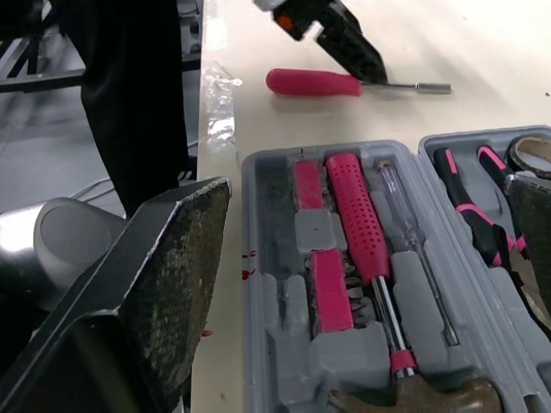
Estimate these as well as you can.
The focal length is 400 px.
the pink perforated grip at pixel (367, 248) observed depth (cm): 22.9
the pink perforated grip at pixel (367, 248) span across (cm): 2.1
